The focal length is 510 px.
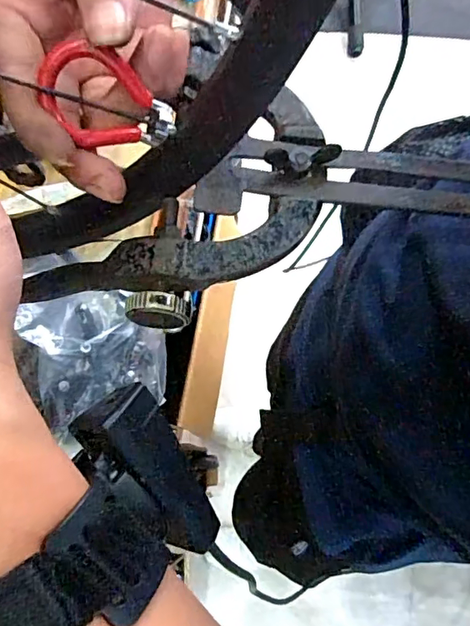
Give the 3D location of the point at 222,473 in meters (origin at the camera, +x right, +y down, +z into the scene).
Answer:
(-0.038, 0.415, 1.264)

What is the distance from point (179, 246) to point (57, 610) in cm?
14.8

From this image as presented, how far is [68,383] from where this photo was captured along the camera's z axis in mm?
500

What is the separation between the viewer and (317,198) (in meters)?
0.240

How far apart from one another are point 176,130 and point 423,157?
11.7 centimetres

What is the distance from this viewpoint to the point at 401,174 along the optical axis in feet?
0.820

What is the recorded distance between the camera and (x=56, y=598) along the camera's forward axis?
0.434 feet

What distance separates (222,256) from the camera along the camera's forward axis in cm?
22.8

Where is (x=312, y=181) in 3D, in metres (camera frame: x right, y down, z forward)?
(0.033, -0.058, 0.243)

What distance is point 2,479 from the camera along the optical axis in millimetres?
132

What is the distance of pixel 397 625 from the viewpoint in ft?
4.001

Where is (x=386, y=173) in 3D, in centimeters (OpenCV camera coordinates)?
(6.7, -6.2, 25.0)

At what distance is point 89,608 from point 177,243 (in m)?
0.148

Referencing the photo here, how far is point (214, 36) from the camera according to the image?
0.263 metres

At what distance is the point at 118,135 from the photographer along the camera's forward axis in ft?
0.690
